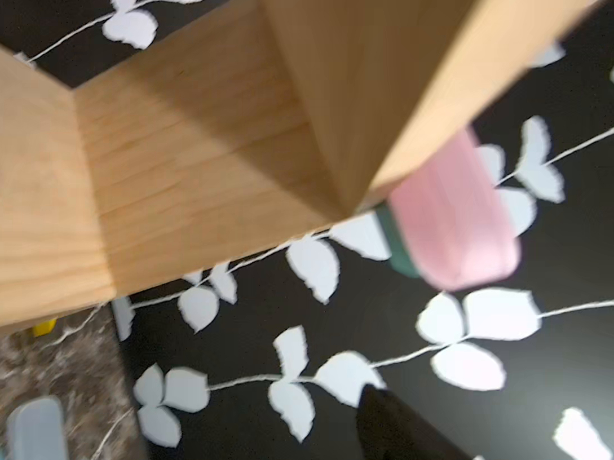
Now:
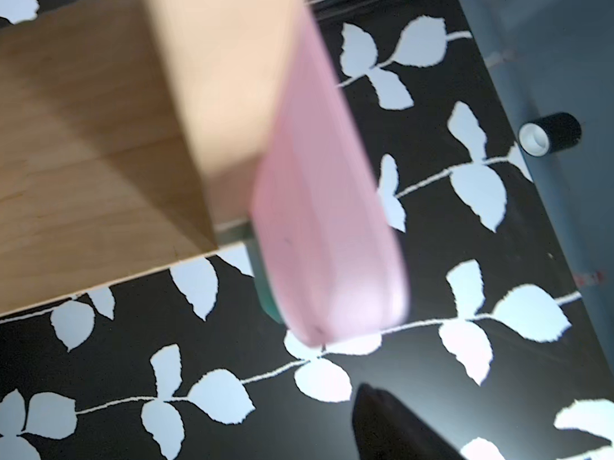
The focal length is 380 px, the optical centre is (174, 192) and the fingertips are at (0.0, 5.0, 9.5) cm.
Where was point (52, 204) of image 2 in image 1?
[199, 191]
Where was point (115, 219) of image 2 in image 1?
[252, 200]
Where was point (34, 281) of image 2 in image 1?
[195, 253]
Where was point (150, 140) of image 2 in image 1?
[276, 132]
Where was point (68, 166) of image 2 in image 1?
[208, 161]
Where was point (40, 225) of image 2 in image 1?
[193, 210]
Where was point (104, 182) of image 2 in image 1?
[239, 172]
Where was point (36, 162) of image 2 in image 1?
[182, 160]
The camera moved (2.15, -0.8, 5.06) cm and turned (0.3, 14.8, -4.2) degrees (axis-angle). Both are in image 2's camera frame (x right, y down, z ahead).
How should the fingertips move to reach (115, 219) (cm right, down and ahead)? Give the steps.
Match in image 1: (252, 200)
Lens distortion: small
With the camera's turn undone = (252, 200) rotated by (-0.3, -14.8, 4.2) degrees = (152, 204)
Disparity in x = 152 − 115 = 37 px
Pixels from centre = 152 − 174 = -22 px
Depth = (focal length × move right − pixels from centre × move ahead) ÷ disparity = (380 × 2.15 − (-22) × 5.06) ÷ 37 = (817 − (-111.32)) ÷ 37 = 928.32 ÷ 37 = 25.1 cm
Right of the camera = (x − centre x) × depth ÷ focal length = (115 − 174) × 25.1 ÷ 380 = -3.9 cm
Down from the camera = (y − centre y) × depth ÷ focal length = (219 − 192) × 25.1 ÷ 380 = 1.8 cm
From the fingertips = (right, down, depth) − fingertips = (-3.9, 1.8, 25.1) − (0.0, 5.0, 9.5) = (-3.9, -3.2, 15.6) cm
Would closing now pinch that exact spot? no
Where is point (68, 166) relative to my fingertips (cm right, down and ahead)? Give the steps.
Match in image 1: (208, 161)
Lens distortion: small
With the camera's turn undone = (208, 161) rotated by (-0.3, -14.8, 4.2) degrees = (111, 162)
Disparity in x = 111 − 68 = 43 px
Pixels from centre = 111 − 174 = -63 px
Depth = (focal length × move right − pixels from centre × move ahead) ÷ disparity = (380 × 2.15 − (-63) × 5.06) ÷ 43 = (817 − (-318.78)) ÷ 43 = 1135.78 ÷ 43 = 26.4 cm
Right of the camera = (x − centre x) × depth ÷ focal length = (68 − 174) × 26.4 ÷ 380 = -7.4 cm
Down from the camera = (y − centre y) × depth ÷ focal length = (166 − 192) × 26.4 ÷ 380 = -1.8 cm
From the fingertips = (right, down, depth) − fingertips = (-7.4, -1.8, 26.4) − (0.0, 5.0, 9.5) = (-7.4, -6.8, 16.9) cm
Would closing now pinch that exact spot? no
